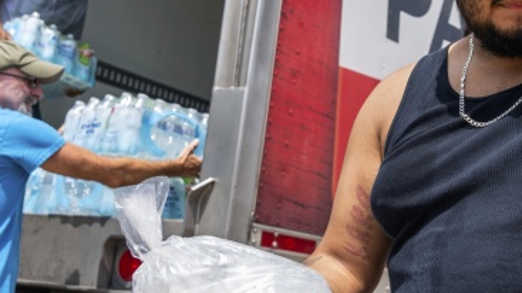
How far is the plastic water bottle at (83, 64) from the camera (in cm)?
516.0
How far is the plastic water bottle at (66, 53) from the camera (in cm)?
498.8
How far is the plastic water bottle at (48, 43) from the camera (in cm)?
489.8
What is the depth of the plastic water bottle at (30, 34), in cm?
484.0
